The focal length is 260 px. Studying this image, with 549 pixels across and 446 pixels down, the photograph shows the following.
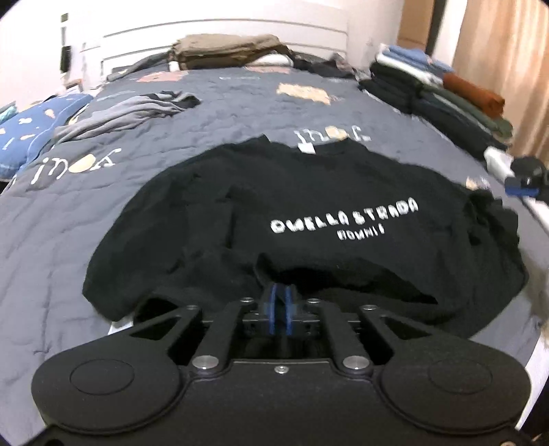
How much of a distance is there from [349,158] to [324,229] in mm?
195

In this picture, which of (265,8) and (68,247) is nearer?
(68,247)

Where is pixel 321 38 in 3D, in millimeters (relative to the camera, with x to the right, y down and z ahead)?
(283, -1360, 1481)

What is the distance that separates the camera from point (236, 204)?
31.5 centimetres

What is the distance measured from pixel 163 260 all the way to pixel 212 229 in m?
0.059

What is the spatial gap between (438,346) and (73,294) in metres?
0.311

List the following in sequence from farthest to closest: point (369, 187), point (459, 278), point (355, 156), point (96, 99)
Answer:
point (96, 99)
point (355, 156)
point (369, 187)
point (459, 278)

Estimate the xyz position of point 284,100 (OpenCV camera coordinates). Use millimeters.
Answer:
(8, -397, 745)

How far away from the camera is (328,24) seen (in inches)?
55.90

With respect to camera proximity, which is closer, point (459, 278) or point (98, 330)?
point (98, 330)

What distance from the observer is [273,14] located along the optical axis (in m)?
1.270

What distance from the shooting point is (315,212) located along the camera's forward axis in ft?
1.092

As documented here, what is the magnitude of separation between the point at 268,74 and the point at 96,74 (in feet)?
3.980

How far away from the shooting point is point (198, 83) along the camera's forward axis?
0.882 metres

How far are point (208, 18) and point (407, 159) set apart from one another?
150.1cm

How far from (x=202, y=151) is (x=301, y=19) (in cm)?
160.4

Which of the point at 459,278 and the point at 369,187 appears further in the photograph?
the point at 369,187

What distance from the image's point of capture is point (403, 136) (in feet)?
2.095

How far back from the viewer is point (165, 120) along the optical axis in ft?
1.802

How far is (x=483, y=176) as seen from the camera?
0.538 meters

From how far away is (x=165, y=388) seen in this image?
4.7 centimetres

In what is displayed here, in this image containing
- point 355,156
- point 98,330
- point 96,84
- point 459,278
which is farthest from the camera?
point 96,84

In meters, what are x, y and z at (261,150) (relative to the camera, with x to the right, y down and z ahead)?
(-0.035, -0.127, 0.420)
